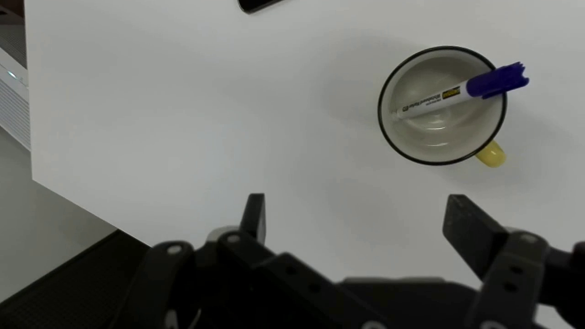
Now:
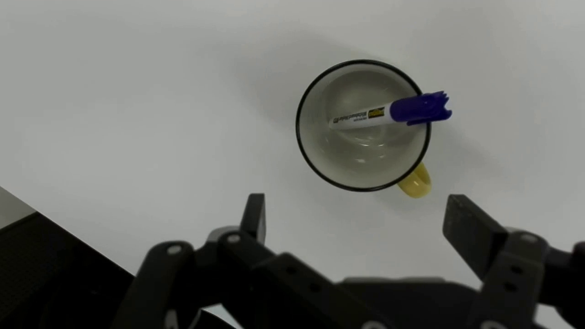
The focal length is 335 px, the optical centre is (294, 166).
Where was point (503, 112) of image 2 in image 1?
[567, 84]
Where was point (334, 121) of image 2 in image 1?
[404, 110]
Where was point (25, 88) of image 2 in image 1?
[115, 115]
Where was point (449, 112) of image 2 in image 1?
[526, 80]
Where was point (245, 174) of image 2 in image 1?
[317, 171]
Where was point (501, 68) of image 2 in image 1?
[560, 43]
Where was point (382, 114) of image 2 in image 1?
[458, 92]
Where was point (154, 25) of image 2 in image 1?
[230, 46]
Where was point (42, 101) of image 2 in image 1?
[130, 125]
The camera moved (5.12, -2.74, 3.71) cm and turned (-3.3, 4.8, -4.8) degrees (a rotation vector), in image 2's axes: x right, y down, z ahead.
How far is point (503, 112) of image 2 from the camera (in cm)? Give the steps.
Match in image 1: (567, 84)
Lens distortion: small
With the camera's turn undone = (567, 84) rotated by (3.3, -4.8, 4.8) degrees = (533, 90)
Disparity in x = 533 − 503 = 30 px
Pixels from centre = 533 − 294 = 239 px
Depth = (focal length × move right − pixels from centre × move ahead) ÷ disparity = (335 × 5.12 − 239 × 3.71) ÷ 30 = (1715.2 − 886.69) ÷ 30 = 828.51 ÷ 30 = 27.6 cm
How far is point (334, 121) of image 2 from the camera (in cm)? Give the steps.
Match in image 1: (404, 110)
Lens distortion: small
With the camera's turn undone = (404, 110) rotated by (3.3, -4.8, 4.8) degrees = (380, 100)
Disparity in x = 380 − 334 = 46 px
Pixels from centre = 380 − 294 = 86 px
Depth = (focal length × move right − pixels from centre × move ahead) ÷ disparity = (335 × 5.12 − 86 × 3.71) ÷ 46 = (1715.2 − 319.06) ÷ 46 = 1396.14 ÷ 46 = 30.4 cm
